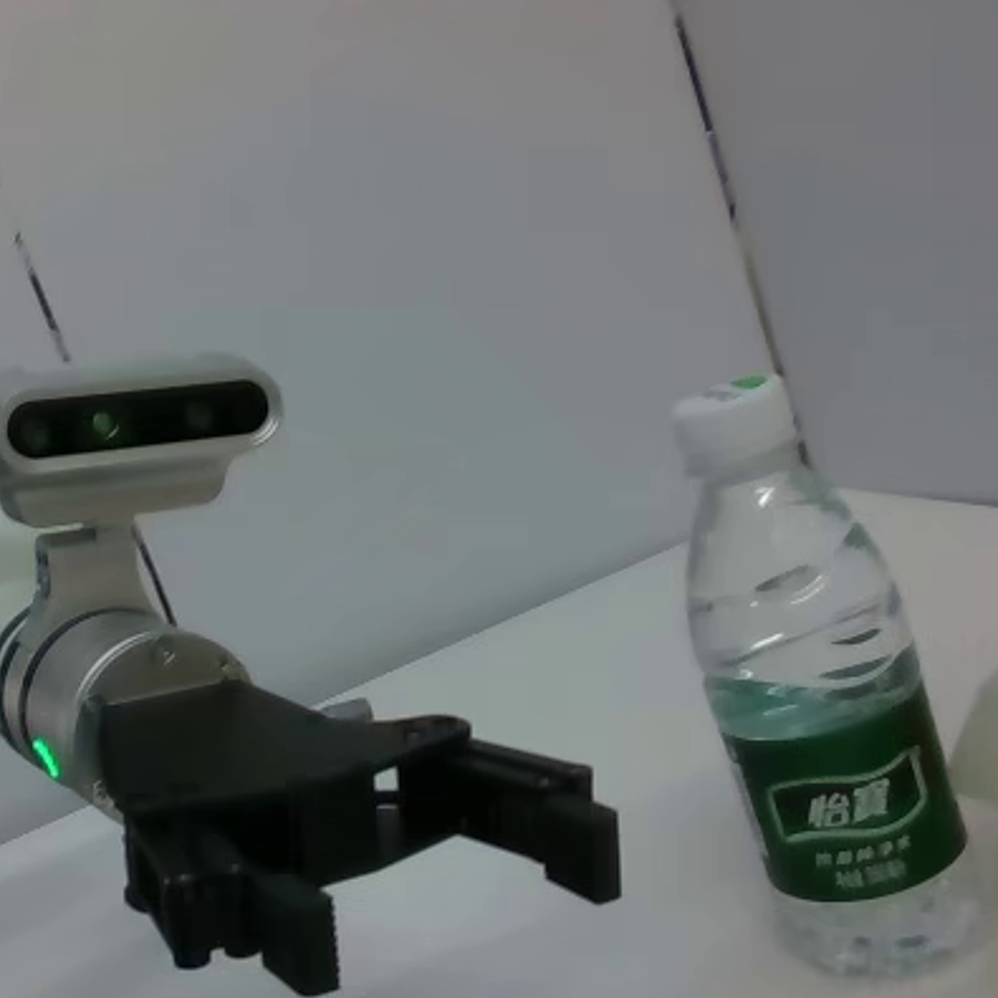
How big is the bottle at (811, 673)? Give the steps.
Actual span ≈ 17.9 cm
Edges: (731, 385), (895, 974)
Span in the image = √((895 − 731)² + (974 − 385)²) = 611 px
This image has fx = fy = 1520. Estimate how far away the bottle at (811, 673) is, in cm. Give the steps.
Distance from the camera = focal length × actual span ÷ span in the image = 1520 × 17.9 ÷ 611 = 44.5 cm
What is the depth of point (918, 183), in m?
0.78
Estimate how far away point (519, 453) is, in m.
0.95
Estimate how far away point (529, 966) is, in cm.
54.8
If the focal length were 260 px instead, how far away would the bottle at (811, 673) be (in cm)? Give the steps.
Distance from the camera = focal length × actual span ÷ span in the image = 260 × 17.9 ÷ 611 = 7.6 cm
